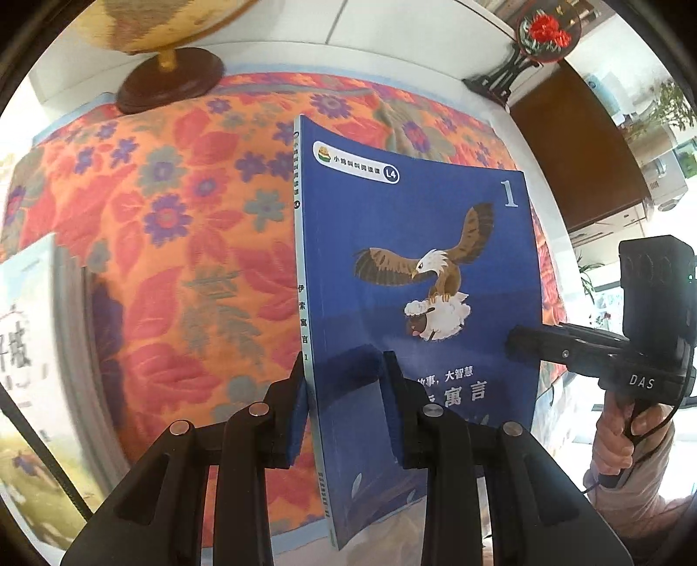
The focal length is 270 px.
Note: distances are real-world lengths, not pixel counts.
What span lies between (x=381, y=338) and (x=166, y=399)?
0.148 metres

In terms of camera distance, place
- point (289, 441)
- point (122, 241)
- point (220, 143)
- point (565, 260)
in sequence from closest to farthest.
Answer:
point (289, 441), point (122, 241), point (220, 143), point (565, 260)

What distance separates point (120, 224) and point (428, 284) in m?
0.231

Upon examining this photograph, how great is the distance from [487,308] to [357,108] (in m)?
0.254

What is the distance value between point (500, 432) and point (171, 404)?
0.607 feet

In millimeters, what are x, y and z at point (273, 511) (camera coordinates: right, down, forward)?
(-55, 166, 145)

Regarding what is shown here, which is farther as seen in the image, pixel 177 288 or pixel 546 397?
pixel 546 397

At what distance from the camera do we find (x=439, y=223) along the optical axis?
160mm

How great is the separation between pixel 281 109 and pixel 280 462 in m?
0.283

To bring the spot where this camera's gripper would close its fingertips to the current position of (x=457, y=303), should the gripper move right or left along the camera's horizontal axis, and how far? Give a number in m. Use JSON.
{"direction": "right", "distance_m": 0.071}

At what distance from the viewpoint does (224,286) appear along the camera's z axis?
6.80 inches

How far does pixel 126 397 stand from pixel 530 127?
2.724 ft

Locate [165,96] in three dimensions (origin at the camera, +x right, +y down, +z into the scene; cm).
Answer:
(-18.7, -20.1, 17.3)

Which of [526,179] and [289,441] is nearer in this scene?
[289,441]

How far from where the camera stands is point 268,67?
240mm

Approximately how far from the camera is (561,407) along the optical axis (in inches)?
11.46

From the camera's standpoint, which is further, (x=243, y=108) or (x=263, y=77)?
(x=263, y=77)

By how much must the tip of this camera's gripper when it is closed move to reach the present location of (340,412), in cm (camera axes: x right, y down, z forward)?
(-0.3, 2.4, -1.2)

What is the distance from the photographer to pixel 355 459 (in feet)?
0.384

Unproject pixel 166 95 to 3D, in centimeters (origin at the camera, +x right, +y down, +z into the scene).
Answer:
(-18.6, -20.2, 17.3)

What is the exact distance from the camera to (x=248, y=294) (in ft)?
0.583

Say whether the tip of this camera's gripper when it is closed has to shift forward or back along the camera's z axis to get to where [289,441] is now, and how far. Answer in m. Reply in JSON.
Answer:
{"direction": "back", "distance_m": 0.062}

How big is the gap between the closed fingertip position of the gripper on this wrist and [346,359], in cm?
0.6

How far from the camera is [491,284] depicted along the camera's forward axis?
0.160m

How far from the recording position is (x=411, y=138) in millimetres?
271

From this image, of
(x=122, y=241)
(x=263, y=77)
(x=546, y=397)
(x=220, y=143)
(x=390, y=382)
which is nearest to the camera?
(x=390, y=382)

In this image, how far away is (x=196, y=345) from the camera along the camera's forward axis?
0.157 meters
